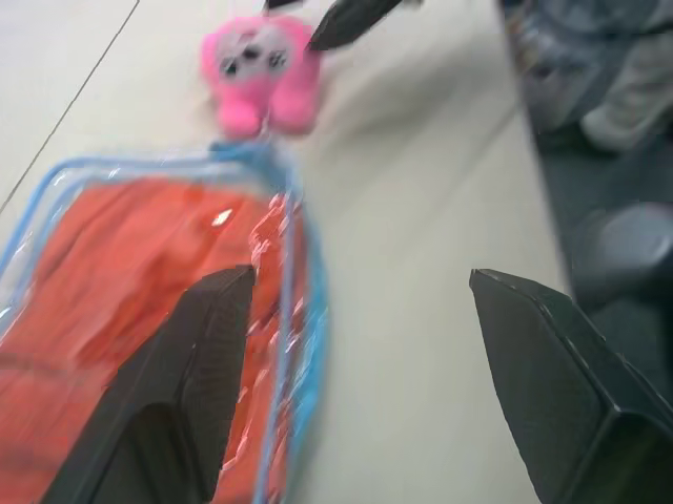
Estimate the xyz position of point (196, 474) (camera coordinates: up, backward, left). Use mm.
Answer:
(-35, -65, 22)

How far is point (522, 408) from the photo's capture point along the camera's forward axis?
7.5 cm

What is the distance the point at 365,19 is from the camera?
0.947ft

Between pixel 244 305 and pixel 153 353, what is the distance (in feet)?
0.100

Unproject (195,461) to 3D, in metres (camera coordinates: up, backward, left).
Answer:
(-0.032, -0.064, 0.022)

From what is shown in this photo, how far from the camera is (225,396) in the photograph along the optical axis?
0.077 m

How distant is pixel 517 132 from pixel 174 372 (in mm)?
346

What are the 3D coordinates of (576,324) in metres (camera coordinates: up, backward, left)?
(-0.012, -0.070, -0.041)

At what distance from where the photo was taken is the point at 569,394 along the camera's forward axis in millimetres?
63

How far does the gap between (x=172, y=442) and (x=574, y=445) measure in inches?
2.35

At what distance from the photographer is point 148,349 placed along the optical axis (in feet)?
0.213

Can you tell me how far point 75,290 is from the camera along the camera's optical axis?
0.245m

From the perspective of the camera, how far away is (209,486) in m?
0.070

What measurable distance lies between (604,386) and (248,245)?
217mm

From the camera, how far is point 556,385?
0.216ft

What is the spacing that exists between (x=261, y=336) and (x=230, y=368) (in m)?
0.145

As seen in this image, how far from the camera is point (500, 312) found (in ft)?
0.288
